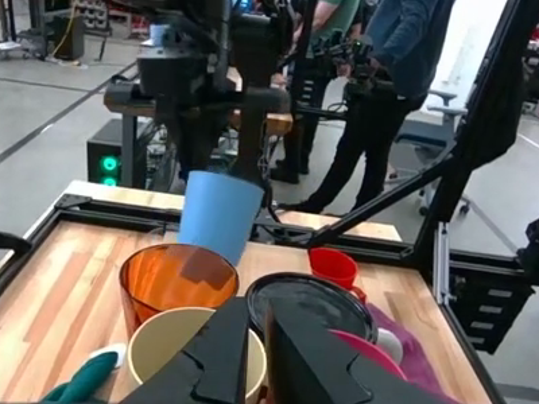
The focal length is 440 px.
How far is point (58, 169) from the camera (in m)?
3.062
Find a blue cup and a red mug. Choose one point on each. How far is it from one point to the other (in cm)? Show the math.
Blue cup: pixel (221, 198), depth ≈ 40.5 cm
Red mug: pixel (332, 264), depth ≈ 68.7 cm
Difference across the image ≈ 18.9 cm
Depth difference = 68.7 - 40.5 = 28.2 cm
Straight-line distance = √(difference across the image² + depth difference²) = √(18.9² + 28.2²) = 33.9 cm
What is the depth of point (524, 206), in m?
3.368
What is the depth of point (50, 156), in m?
3.220
